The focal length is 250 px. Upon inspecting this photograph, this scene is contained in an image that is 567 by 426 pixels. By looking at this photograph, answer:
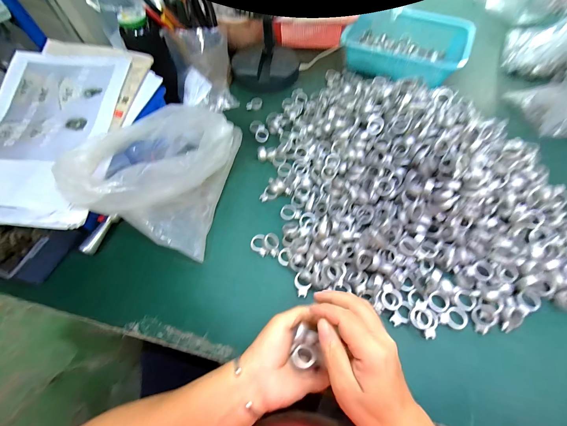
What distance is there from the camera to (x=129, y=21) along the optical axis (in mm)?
436

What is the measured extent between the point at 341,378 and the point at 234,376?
0.109 m

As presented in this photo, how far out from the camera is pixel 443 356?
32.1 centimetres

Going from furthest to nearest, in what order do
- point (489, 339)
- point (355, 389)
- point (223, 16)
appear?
point (223, 16)
point (489, 339)
point (355, 389)

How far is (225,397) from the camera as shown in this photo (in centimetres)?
24.6

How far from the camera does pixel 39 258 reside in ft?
1.197

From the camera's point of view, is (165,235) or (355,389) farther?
(165,235)

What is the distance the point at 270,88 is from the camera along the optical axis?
2.001ft

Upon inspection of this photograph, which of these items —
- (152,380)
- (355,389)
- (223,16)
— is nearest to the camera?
(355,389)

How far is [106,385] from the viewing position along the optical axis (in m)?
1.025

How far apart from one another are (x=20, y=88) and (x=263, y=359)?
0.586 metres

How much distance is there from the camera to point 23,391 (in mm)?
1053

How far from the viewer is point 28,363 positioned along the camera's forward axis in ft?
3.453

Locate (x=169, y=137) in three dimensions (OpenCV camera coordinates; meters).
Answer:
(-0.182, -0.120, 0.404)

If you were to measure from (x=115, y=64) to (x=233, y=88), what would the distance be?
0.234 meters

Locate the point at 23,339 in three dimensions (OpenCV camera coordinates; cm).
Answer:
(-108.4, 52.5, 105.8)

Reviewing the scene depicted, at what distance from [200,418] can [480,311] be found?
36.5 centimetres

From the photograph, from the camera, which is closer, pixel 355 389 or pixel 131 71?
pixel 355 389

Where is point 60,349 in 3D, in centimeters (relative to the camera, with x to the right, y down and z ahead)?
(-89.2, 54.5, 101.5)

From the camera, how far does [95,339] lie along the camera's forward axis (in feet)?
3.222

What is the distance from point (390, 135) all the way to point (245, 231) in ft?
0.966

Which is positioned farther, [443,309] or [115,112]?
[115,112]

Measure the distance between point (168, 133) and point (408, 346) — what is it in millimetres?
461
